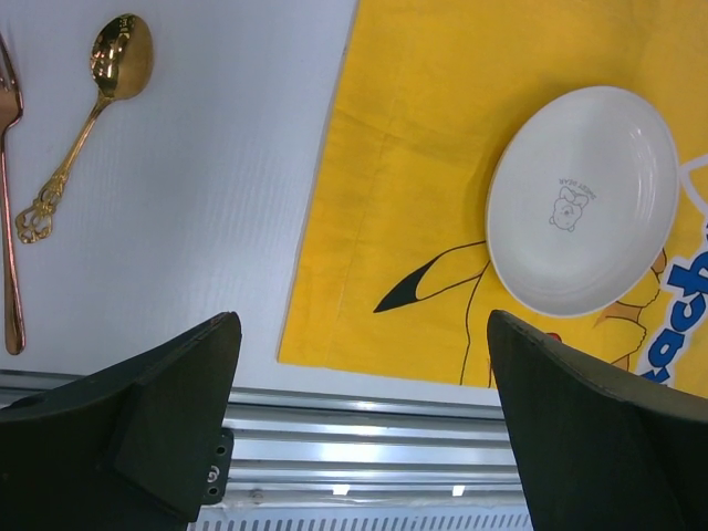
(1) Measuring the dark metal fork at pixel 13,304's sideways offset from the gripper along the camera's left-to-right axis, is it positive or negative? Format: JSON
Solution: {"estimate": "negative"}
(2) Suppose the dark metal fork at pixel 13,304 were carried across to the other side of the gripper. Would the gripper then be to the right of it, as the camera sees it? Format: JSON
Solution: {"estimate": "no"}
